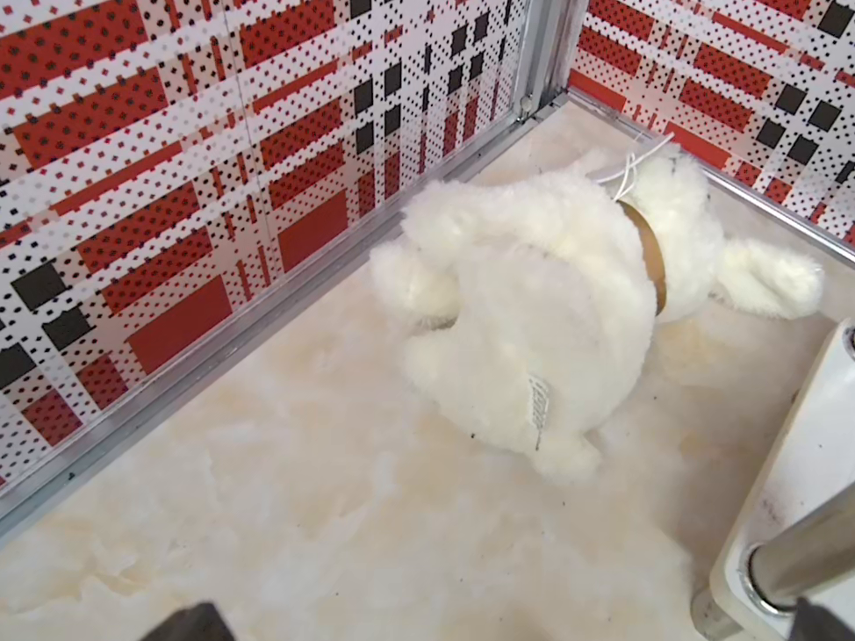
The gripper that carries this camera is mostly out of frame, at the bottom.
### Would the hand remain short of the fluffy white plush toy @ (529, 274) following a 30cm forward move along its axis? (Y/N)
N

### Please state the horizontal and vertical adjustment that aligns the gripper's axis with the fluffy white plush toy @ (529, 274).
Move the gripper 17mm to the right and 27mm down.

